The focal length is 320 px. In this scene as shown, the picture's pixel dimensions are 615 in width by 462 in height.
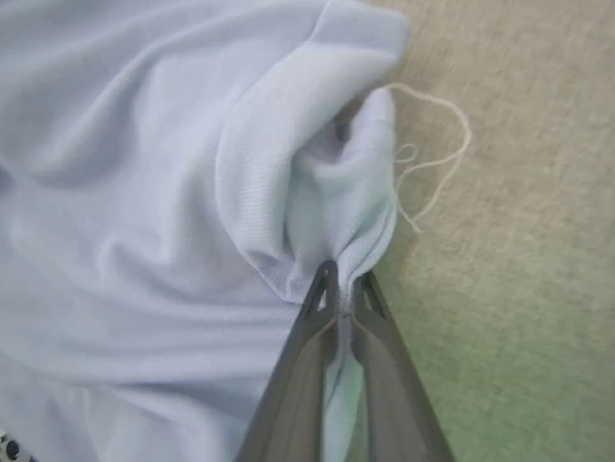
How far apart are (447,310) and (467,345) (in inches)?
0.51

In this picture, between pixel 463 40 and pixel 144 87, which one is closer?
pixel 463 40

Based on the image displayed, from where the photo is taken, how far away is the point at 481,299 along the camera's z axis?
100 millimetres

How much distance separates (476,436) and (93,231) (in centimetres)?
18.2

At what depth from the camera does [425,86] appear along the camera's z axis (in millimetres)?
120

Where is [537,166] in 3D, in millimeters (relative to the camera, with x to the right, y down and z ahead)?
(81, -23, 102)

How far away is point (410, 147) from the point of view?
115 millimetres

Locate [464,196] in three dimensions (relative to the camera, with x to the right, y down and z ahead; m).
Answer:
(0.056, -0.012, 0.107)

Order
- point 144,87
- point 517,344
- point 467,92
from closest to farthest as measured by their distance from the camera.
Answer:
1. point 517,344
2. point 467,92
3. point 144,87

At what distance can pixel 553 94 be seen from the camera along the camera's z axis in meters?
0.11

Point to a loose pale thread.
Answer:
[461,153]

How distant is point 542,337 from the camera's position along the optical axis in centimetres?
9.2

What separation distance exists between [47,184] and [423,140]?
181 mm

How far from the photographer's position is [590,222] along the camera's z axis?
0.09 meters

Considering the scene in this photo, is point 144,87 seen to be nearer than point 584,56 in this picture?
No

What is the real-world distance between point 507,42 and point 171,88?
0.15 meters

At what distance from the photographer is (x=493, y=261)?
3.95 inches

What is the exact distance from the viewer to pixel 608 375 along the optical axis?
0.09 metres
